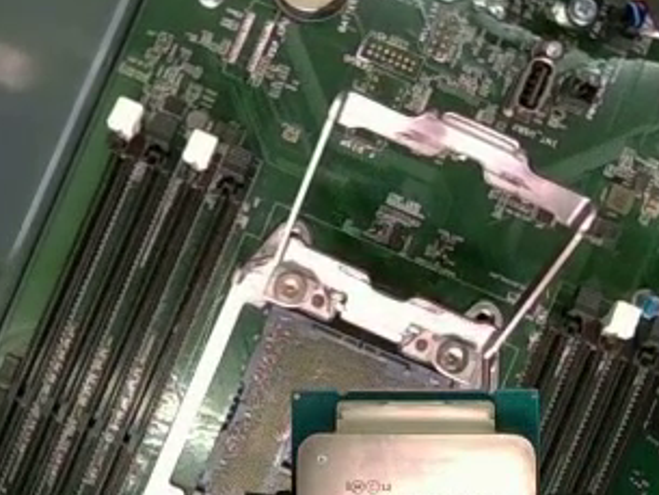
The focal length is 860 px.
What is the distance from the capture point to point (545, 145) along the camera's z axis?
0.749ft

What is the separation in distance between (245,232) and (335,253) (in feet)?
0.082

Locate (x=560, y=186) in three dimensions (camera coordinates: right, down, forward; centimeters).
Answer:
(6.3, -1.6, 22.9)

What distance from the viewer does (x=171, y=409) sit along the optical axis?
0.764ft

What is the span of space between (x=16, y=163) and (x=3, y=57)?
3.7 cm

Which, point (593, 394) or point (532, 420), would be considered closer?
point (532, 420)

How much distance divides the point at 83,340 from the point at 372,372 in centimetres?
7.7

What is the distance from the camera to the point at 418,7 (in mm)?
227

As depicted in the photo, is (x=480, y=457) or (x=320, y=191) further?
(x=320, y=191)

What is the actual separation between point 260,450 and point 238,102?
93 millimetres

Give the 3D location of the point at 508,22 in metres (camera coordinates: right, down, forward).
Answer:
(0.049, -0.061, 0.227)

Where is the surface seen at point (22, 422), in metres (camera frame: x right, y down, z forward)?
(-0.082, 0.046, 0.235)

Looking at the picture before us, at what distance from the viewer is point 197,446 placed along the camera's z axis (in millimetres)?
233

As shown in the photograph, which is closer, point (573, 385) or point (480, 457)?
point (480, 457)

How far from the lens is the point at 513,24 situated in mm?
227

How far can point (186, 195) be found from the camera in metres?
0.228

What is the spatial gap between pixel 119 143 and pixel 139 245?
27mm

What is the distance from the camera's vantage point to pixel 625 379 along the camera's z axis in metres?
0.224

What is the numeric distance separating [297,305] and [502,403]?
0.083 m

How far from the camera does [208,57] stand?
9.05 inches

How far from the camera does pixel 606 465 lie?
0.742ft
